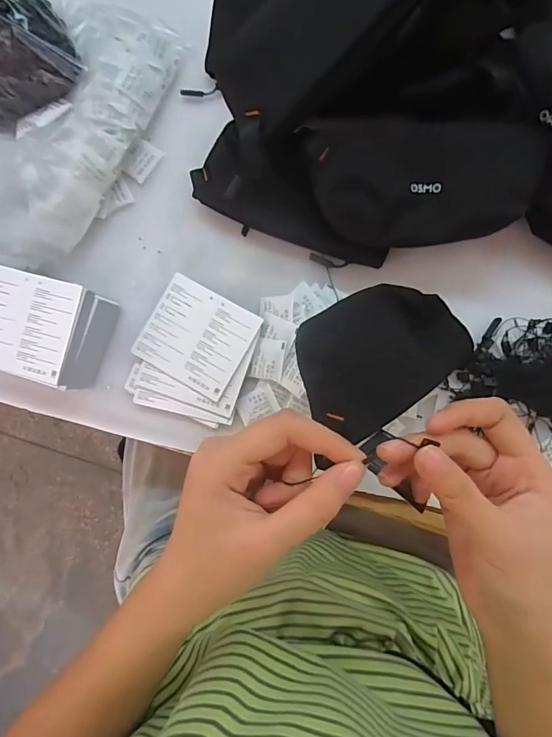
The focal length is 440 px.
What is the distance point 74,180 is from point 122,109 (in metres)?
0.086

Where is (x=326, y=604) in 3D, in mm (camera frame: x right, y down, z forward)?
(38, 181, 337)

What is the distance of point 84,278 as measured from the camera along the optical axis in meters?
0.459

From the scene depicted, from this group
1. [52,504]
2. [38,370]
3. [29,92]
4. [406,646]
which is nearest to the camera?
[406,646]

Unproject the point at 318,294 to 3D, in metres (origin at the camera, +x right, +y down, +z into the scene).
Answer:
(0.040, -0.071, 0.420)

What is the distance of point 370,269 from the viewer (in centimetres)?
41.7

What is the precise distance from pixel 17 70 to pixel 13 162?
100 mm

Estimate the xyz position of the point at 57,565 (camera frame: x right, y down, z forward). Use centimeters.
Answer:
(-62.6, 56.3, 125.6)

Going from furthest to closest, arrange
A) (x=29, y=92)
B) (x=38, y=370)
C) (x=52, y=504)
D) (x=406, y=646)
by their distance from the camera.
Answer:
(x=52, y=504) > (x=29, y=92) > (x=38, y=370) > (x=406, y=646)

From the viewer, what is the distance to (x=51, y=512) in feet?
4.052

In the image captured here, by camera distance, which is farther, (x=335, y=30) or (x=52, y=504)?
(x=52, y=504)

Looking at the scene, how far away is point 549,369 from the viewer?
15.12 inches

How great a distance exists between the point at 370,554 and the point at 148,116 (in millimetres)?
504

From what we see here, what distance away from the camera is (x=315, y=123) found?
35.6cm

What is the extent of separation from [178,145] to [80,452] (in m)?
1.060

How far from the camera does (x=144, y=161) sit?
45.7cm

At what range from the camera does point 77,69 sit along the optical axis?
42.1 cm

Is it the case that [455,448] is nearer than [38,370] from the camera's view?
Yes

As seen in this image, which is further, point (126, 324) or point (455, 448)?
point (126, 324)

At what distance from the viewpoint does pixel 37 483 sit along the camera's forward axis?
1.234 m

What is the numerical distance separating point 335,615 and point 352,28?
473 millimetres

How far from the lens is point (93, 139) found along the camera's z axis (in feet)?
1.401

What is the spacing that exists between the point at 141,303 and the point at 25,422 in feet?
3.441
